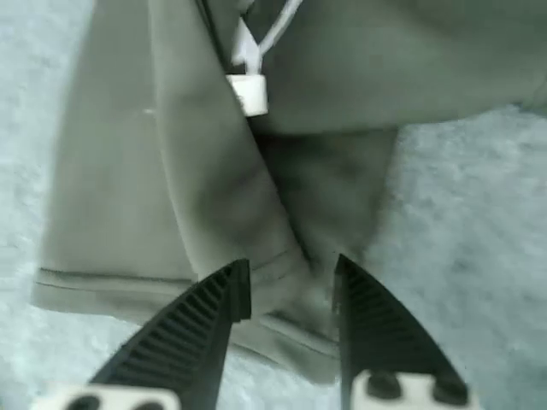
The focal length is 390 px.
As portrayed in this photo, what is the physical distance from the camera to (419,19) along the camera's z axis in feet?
0.405

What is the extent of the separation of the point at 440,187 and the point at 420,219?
0.52 inches

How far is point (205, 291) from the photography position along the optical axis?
0.113m

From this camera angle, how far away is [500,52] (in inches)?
4.78

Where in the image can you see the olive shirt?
(214, 197)

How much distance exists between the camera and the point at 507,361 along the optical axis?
146 mm

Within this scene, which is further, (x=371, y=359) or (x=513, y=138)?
(x=513, y=138)

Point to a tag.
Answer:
[248,90]

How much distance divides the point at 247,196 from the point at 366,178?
0.044 metres

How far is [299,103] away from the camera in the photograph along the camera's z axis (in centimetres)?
14.1

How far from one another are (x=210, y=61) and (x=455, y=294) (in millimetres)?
123

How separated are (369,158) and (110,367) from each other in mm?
106

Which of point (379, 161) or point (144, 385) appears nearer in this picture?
point (144, 385)

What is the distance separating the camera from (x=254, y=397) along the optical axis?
0.572 feet

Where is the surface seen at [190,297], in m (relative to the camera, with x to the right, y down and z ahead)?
(-0.022, 0.027, 0.110)

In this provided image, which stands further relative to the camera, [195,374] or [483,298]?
[483,298]

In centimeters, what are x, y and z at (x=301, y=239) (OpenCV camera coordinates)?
(1.3, 1.4, 15.1)

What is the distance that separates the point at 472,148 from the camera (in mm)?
134

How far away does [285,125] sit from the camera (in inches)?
5.70
